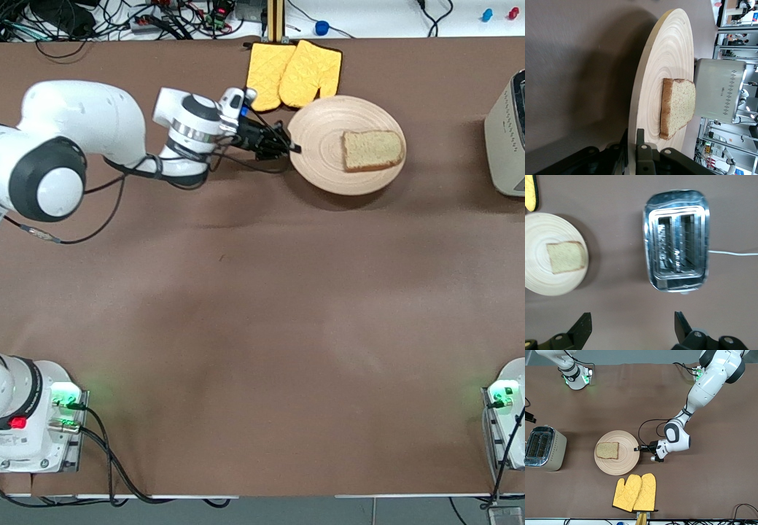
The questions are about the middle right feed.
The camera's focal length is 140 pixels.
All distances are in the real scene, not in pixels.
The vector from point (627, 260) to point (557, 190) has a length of 13.9 inches.
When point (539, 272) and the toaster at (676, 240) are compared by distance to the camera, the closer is the toaster at (676, 240).
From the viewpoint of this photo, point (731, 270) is 20.6 inches away.
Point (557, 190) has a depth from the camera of 19.7 inches.
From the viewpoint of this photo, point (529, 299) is 24.2 inches away.
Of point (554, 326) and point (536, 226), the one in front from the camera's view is point (536, 226).
